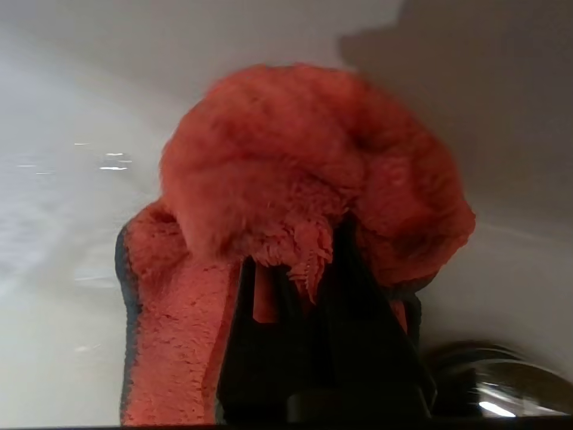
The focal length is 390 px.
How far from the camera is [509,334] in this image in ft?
0.339

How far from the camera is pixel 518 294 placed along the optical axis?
4.03 inches

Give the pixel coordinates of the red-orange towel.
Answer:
(266, 172)

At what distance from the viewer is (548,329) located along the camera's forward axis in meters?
0.101

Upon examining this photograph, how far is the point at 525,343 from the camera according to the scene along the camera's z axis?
0.103 m

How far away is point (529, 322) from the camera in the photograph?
0.101 m

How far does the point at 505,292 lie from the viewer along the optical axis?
0.103 metres
